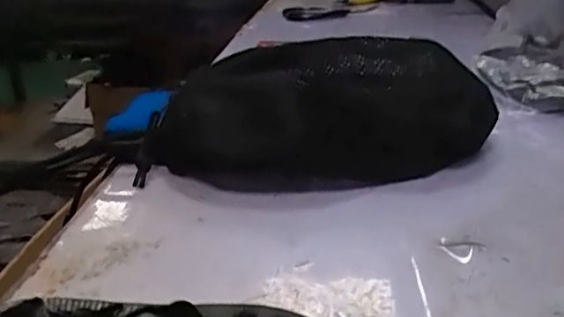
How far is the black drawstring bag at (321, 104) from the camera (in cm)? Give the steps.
Edges: (145, 146), (498, 111)
Actual size ≈ 27.0 cm
Size in the image = √((498 - 145)² + (146 - 111)²) = 355 px
Focal length ≈ 580 px
Distance = focal length · actual size / size in the image = 580 · 27.0 / 355 = 44.1 cm
